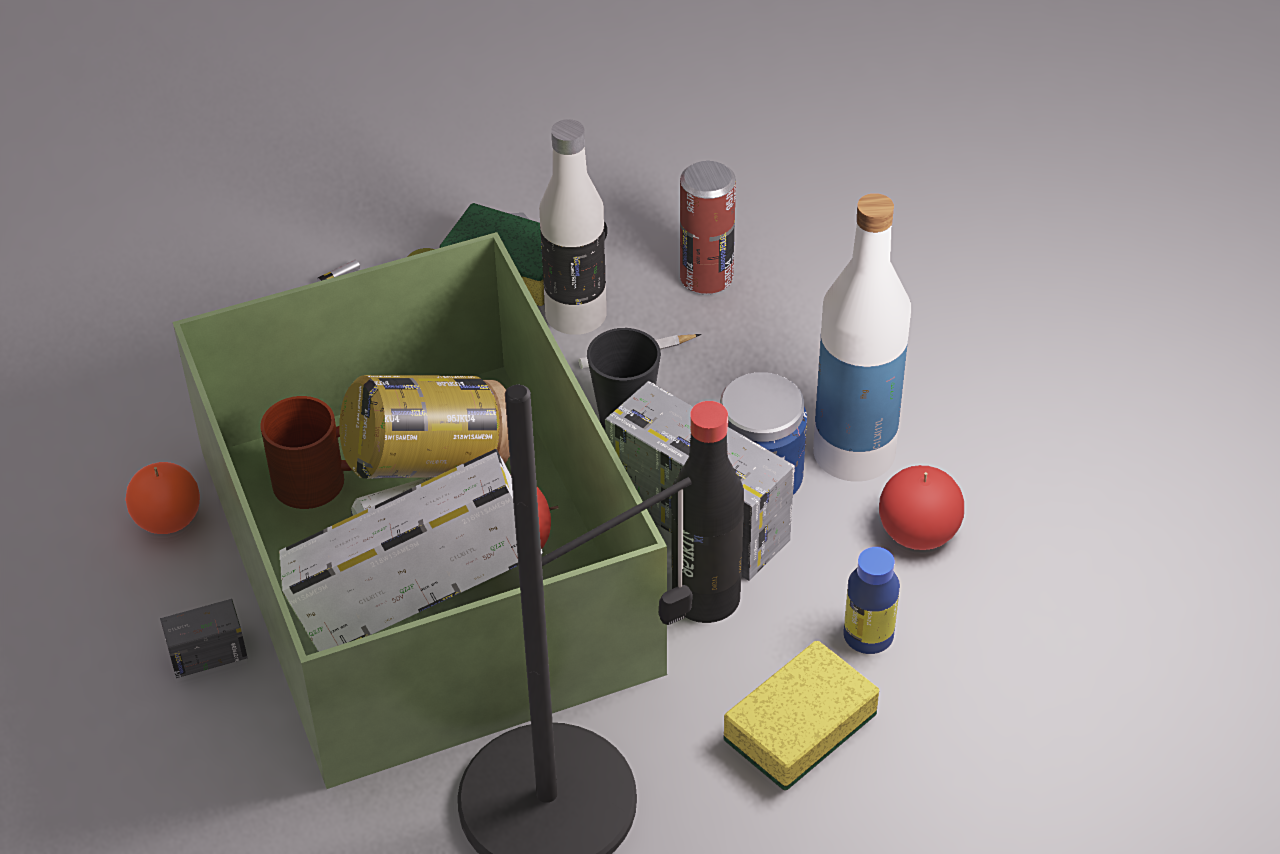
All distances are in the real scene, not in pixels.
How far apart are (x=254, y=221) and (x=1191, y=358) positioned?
945 millimetres

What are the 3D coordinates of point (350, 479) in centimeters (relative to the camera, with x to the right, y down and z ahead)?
(-26.4, 4.8, 206.0)

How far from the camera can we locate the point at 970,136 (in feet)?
7.822

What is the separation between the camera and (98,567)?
199.6cm

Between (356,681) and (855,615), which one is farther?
(855,615)

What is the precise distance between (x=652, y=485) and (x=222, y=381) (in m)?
0.399

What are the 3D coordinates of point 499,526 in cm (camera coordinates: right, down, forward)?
(-11.1, 7.9, 178.8)

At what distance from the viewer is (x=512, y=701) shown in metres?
1.849

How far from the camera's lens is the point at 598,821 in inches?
70.62

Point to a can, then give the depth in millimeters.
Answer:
(707, 227), 2154 millimeters

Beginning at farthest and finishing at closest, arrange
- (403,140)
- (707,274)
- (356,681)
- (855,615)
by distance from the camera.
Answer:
(403,140) > (707,274) > (855,615) > (356,681)

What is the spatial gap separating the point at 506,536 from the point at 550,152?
0.692 m

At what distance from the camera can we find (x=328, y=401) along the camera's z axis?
209.7 centimetres

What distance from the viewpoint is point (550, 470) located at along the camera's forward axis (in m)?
2.064

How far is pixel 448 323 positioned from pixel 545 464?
0.159 metres

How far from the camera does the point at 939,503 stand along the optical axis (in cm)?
195.2

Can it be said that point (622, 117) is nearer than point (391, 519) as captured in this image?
No

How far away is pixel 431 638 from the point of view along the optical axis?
5.742ft
